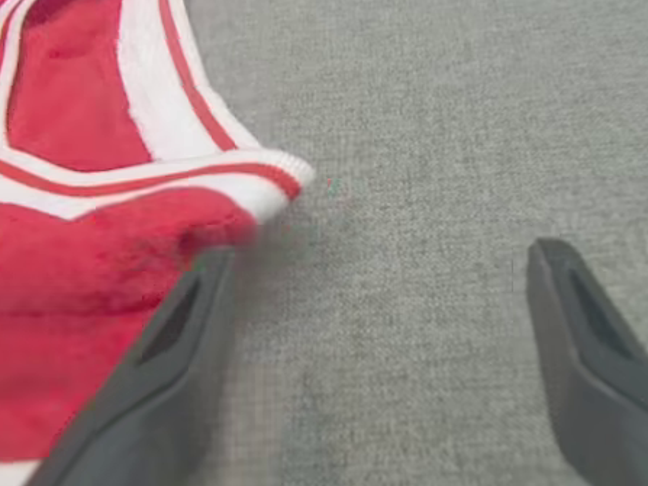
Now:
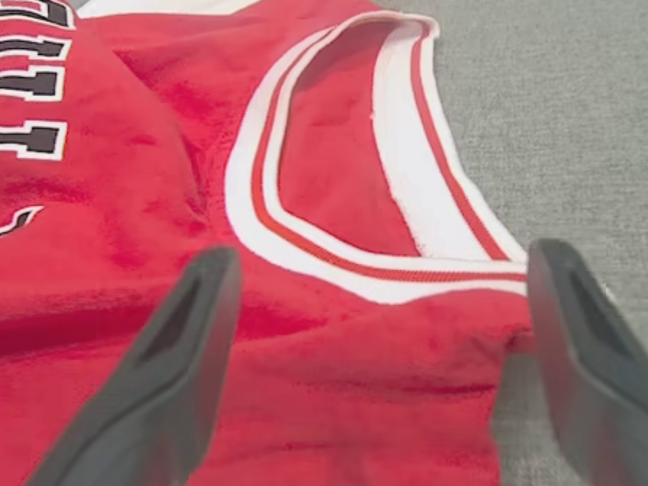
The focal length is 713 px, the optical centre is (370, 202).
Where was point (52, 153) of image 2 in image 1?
out of view
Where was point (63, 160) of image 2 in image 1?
out of view
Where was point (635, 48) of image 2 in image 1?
out of view
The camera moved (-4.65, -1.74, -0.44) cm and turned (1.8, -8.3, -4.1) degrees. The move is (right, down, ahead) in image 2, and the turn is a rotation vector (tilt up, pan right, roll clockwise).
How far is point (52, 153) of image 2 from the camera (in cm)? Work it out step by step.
Same point in image 1: out of view, so can't triangulate
Depth ≈ 20.0 cm
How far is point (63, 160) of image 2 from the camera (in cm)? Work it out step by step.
Same point in image 1: out of view, so can't triangulate
Depth ≈ 19.9 cm
